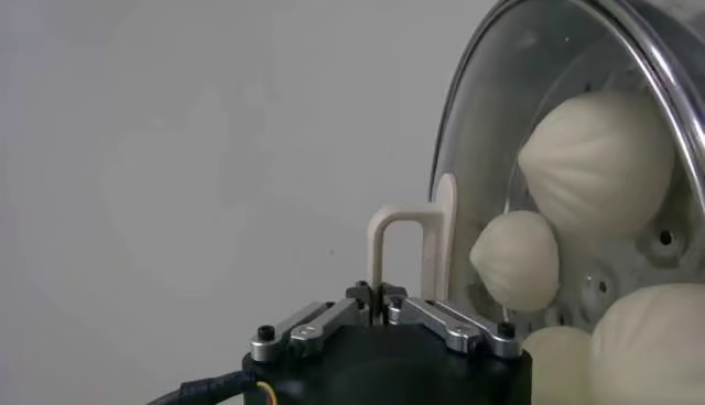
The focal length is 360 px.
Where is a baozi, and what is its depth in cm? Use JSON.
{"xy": [514, 249], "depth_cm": 25.2}
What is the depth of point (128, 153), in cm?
49.9
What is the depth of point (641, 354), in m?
0.132
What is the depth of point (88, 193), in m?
0.506
